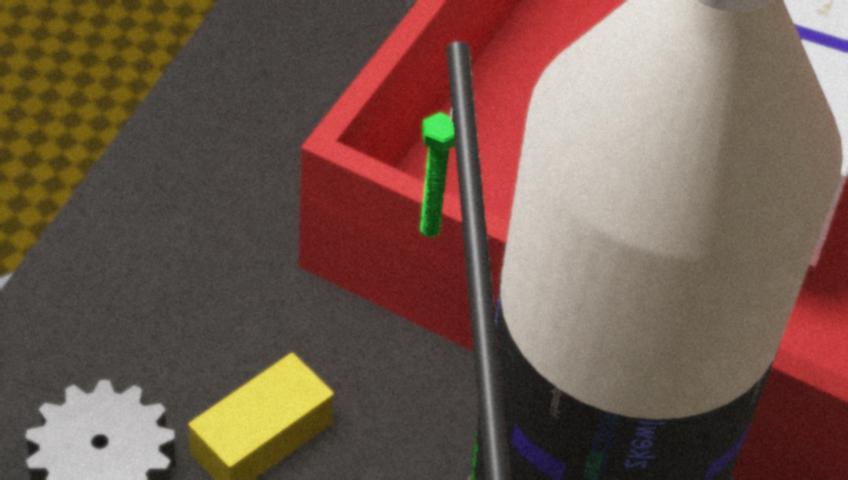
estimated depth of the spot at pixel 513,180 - 82.1 cm
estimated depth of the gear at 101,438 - 71.3 cm
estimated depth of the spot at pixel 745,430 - 61.0 cm
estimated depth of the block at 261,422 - 71.6 cm
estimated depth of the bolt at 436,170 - 44.8 cm
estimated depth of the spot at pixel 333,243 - 76.4 cm
